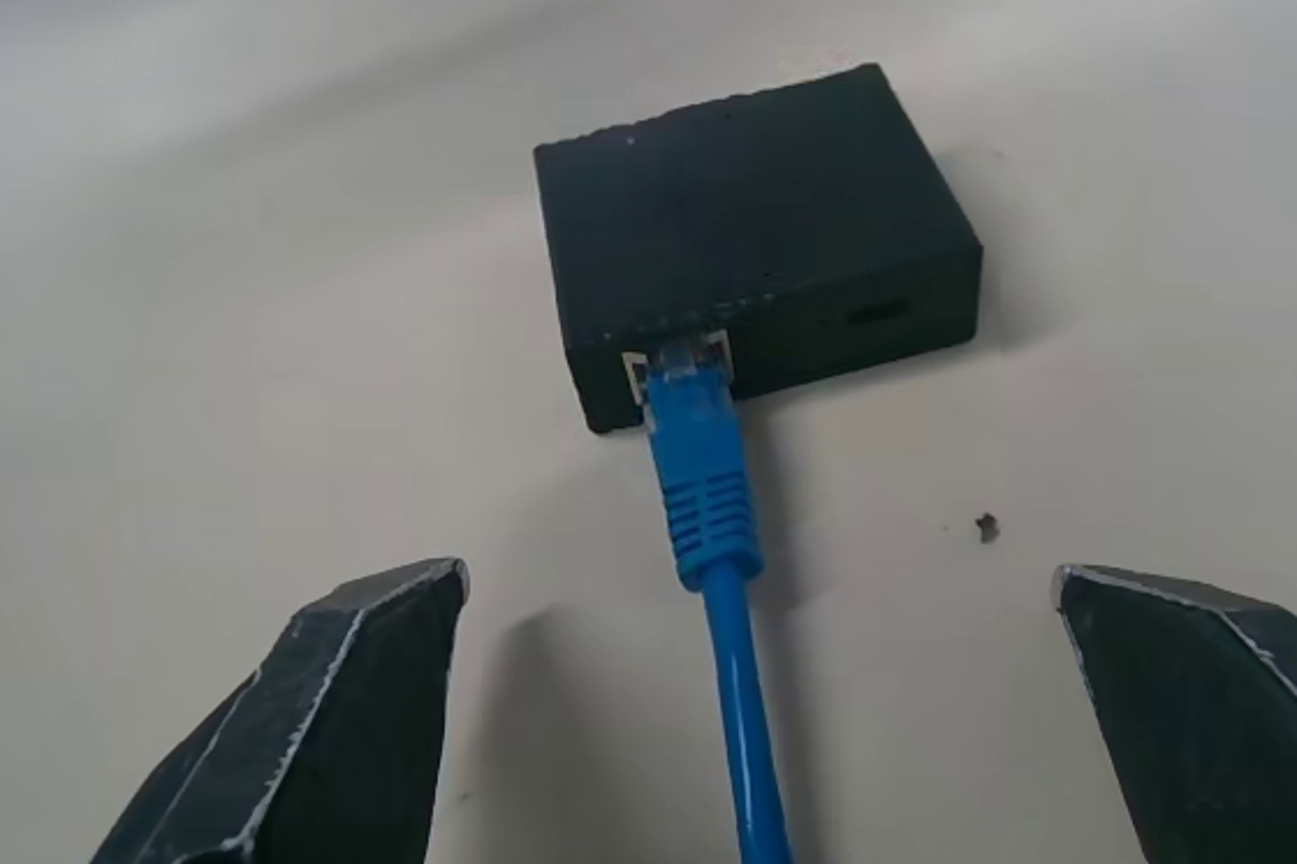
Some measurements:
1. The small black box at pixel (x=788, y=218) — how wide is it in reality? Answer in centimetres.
About 5.5 centimetres across.
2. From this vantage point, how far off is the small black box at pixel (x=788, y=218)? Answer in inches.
I'd say 4.9 inches.
